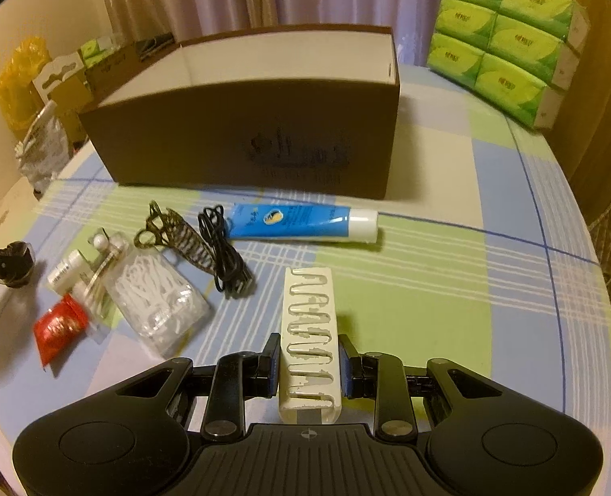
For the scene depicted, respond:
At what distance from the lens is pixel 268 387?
0.093m

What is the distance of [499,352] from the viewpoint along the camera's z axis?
7.07 inches

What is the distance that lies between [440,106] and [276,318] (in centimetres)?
40.6

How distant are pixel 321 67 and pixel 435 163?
23.3cm

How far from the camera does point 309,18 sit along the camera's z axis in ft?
3.738

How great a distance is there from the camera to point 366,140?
0.228 m

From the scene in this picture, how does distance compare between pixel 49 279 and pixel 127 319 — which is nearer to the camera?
pixel 127 319

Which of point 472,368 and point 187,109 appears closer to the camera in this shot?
point 472,368

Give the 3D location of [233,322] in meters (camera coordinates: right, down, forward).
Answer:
(-0.054, 0.055, 0.214)

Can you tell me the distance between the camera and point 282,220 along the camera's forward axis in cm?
25.9

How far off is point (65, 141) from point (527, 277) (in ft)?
4.583

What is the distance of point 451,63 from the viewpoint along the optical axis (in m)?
0.438

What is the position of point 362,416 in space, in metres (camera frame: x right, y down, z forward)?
(0.035, 0.102, 0.160)

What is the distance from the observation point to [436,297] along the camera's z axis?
0.214 meters

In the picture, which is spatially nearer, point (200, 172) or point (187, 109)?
point (187, 109)

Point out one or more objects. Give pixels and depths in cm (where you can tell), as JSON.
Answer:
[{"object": "small white bottle", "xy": [66, 270], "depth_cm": 23.0}, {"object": "blue tube", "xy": [305, 221], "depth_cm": 24.8}, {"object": "white rack", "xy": [309, 336], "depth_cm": 12.8}, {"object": "red packet", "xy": [58, 327], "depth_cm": 18.9}, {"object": "brown box", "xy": [245, 140], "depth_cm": 25.3}, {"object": "black cable", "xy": [225, 249]}]

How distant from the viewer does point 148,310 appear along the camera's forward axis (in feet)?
0.654

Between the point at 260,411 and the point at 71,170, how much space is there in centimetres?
50.8
